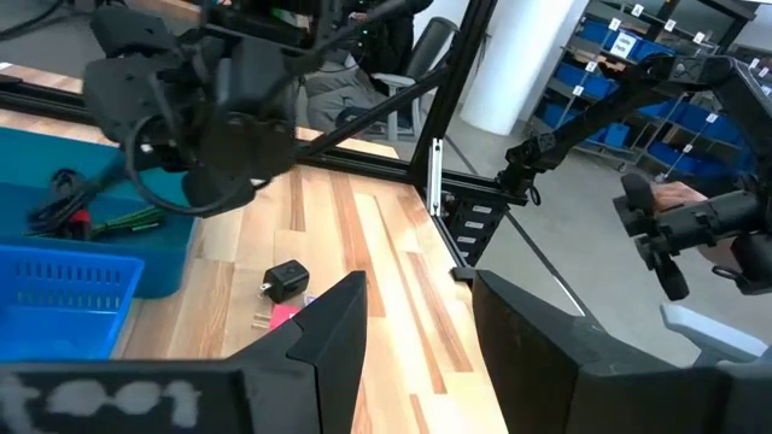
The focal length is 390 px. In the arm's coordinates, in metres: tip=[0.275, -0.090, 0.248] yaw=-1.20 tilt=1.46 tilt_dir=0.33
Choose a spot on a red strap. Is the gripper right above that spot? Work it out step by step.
Red strap: pixel (81, 217)
Spot straight below the gripper: below the picture
Offset right in the picture ≈ -0.272 m
Offset up in the picture ≈ 0.259 m
Picture right, in the arm's axes = (cos(yaw), sin(yaw)) = (cos(-1.20), sin(-1.20)) = (0.362, -0.932)
Picture up, in the arm's axes = (-sin(yaw), cos(yaw)) = (0.932, 0.362)
Move = offset right × picture right + offset up × picture up = -0.272 × (0.362, -0.932) + 0.259 × (0.932, 0.362) = (0.143, 0.347) m
Goal = tip + move = (0.275, -0.090) + (0.143, 0.347) = (0.418, 0.257) m
Length of the move = √(0.143² + 0.347²) = 0.375 m
Lined up (within 0.02 m)? 0.375 ≥ 0.02, so no
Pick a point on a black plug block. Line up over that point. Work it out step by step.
Black plug block: pixel (285, 279)
Spot straight below the gripper: below the picture
Offset right in the picture ≈ -0.060 m
Offset up in the picture ≈ 0.258 m
Picture right, in the arm's axes = (cos(yaw), sin(yaw)) = (cos(-1.20), sin(-1.20)) = (0.362, -0.932)
Picture up, in the arm's axes = (-sin(yaw), cos(yaw)) = (0.932, 0.362)
Move = offset right × picture right + offset up × picture up = -0.060 × (0.362, -0.932) + 0.258 × (0.932, 0.362) = (0.219, 0.149) m
Goal = tip + move = (0.275, -0.090) + (0.219, 0.149) = (0.494, 0.059) m
Length of the move = √(0.219² + 0.149²) = 0.265 m
Lined up to begin with (within 0.02 m)? 0.265 ≥ 0.02, so no
